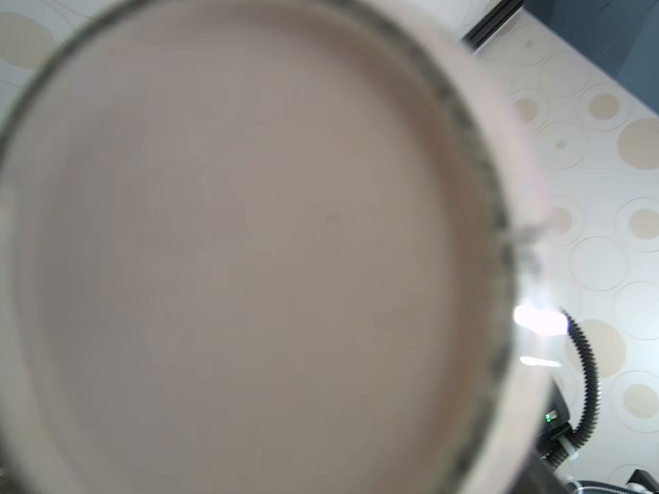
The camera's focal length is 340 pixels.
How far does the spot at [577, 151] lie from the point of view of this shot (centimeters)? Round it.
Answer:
65
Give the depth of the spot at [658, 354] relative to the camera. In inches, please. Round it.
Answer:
21
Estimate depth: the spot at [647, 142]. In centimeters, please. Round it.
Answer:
60
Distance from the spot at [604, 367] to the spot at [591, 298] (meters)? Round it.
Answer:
0.12
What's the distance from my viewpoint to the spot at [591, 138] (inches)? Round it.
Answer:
25
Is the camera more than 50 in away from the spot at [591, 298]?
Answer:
no
